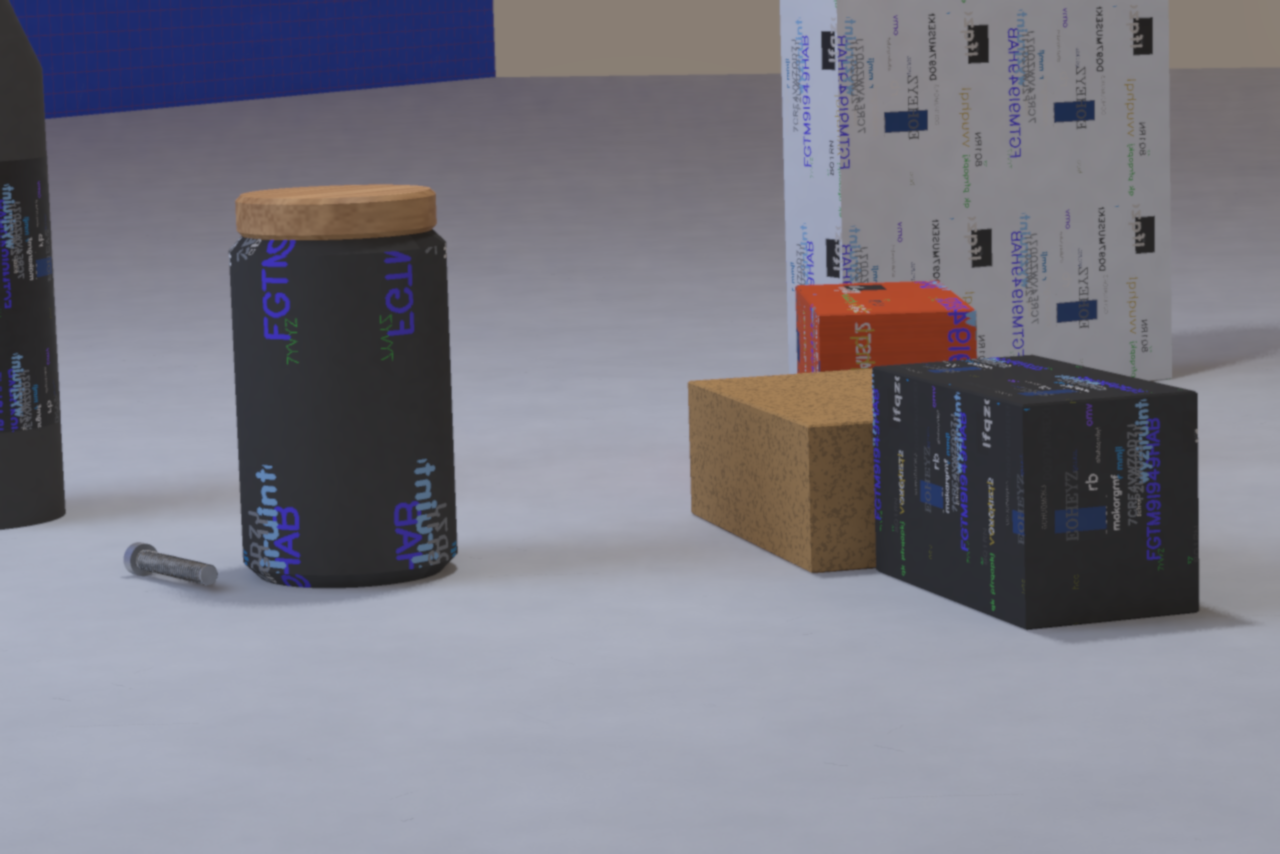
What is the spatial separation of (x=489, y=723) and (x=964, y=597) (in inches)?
8.83

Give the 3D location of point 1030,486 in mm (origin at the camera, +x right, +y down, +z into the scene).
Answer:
(128, 20, 1140)

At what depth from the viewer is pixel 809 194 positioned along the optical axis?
5.582 feet

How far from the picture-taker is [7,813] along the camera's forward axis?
0.939 metres

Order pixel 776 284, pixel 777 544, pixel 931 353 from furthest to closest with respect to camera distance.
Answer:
pixel 776 284
pixel 931 353
pixel 777 544

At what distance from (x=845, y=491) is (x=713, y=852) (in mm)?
398

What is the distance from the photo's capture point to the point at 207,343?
2.095 m

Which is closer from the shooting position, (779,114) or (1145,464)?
(1145,464)

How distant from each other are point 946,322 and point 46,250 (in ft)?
1.226

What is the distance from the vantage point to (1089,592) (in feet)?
3.780

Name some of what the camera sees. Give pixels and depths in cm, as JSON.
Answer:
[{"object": "bolt", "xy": [167, 565], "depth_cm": 127.8}]

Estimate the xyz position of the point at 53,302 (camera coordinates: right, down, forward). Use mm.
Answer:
(-243, -52, 1438)

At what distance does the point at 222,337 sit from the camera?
212.6 cm

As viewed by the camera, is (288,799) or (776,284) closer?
(288,799)

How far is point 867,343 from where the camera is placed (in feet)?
4.743

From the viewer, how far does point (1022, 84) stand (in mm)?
1721

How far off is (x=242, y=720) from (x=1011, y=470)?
0.273 metres

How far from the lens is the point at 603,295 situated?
231.6cm
